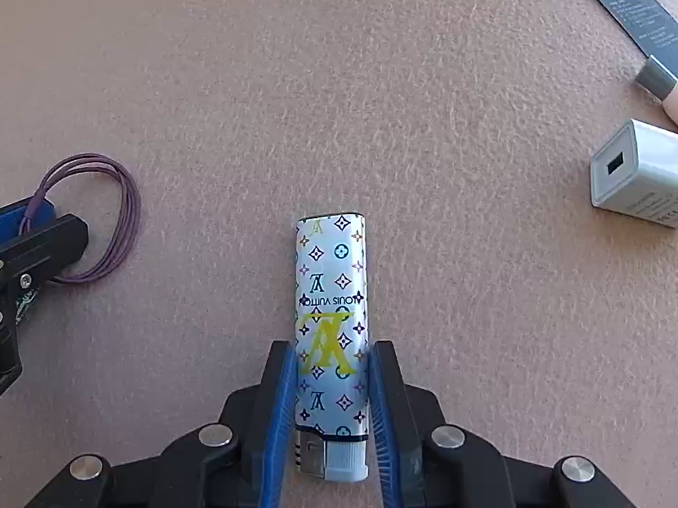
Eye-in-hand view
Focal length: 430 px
To grab the patterned lighter from the side while staying clear of the white USB charger, approach from its right or left side, camera's view?
left
To get the white USB charger out of the picture by the shortest sideways route, do I slide it right or left?
right
